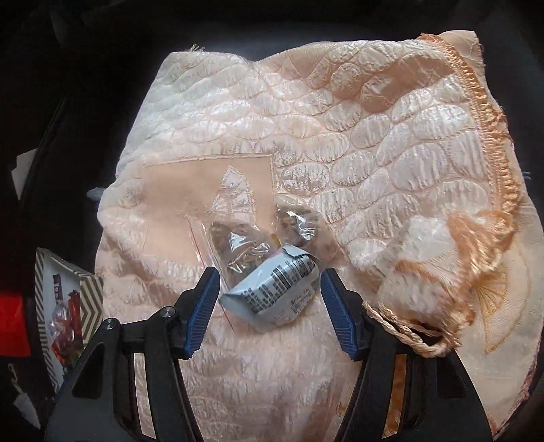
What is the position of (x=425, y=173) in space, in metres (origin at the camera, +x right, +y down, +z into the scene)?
(0.093, -0.029, 0.097)

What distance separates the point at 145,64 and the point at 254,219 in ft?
1.640

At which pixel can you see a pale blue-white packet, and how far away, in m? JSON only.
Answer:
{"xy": [279, 292], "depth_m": 0.130}

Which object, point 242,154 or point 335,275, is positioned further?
point 242,154

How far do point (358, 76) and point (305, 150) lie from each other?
8.6cm

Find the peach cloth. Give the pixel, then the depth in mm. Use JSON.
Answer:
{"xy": [374, 153], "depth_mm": 146}

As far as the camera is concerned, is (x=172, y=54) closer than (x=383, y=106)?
No

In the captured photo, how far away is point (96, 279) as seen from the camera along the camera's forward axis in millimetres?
169

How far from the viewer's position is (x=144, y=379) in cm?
13.8

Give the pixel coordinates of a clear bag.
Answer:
(245, 245)

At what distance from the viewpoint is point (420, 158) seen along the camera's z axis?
0.326ft

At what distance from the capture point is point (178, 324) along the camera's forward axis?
72mm

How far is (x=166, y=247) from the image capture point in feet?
0.577

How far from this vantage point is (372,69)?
0.392 feet

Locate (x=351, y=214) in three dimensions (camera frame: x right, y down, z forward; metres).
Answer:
(0.066, -0.006, 0.161)

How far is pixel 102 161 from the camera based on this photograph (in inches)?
14.26

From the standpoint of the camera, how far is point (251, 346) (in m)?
0.145

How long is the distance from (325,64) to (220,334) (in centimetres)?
25.6

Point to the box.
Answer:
(92, 296)

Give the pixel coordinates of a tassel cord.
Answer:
[408,337]

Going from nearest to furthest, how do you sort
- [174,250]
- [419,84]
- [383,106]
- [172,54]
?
[419,84] < [383,106] < [174,250] < [172,54]

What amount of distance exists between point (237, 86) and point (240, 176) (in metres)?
0.111
